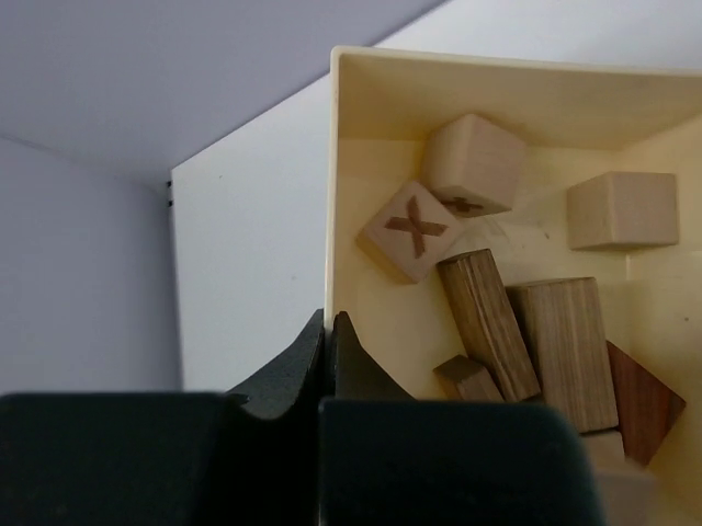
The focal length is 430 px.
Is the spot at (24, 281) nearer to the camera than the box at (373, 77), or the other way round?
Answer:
The box at (373, 77)
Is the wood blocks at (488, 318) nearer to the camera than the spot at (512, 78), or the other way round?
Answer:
The spot at (512, 78)
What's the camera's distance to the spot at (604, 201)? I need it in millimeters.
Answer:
Around 175 millimeters
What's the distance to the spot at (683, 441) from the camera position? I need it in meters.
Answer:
Around 0.169 meters
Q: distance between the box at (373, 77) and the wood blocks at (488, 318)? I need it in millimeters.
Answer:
Around 99 millimeters
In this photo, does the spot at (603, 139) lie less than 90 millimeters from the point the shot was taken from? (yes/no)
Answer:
No
